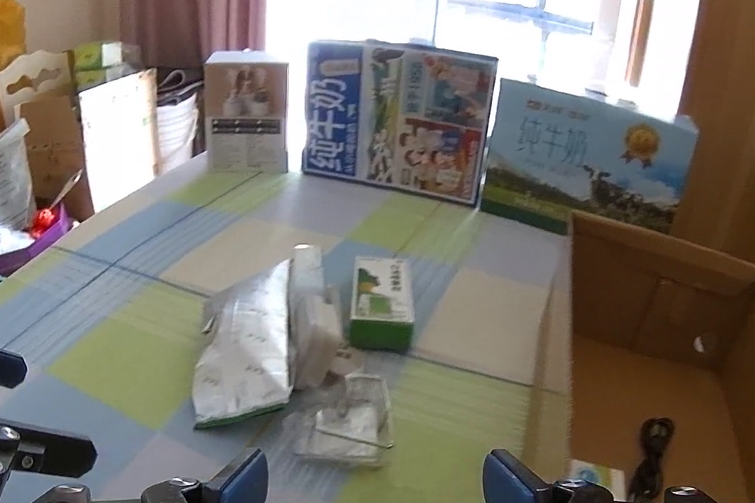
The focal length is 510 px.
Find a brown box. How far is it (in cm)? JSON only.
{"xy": [689, 333], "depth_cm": 42.0}
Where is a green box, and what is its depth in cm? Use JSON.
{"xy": [382, 303], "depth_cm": 44.2}
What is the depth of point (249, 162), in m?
0.722
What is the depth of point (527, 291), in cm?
52.7
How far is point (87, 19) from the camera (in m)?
1.449
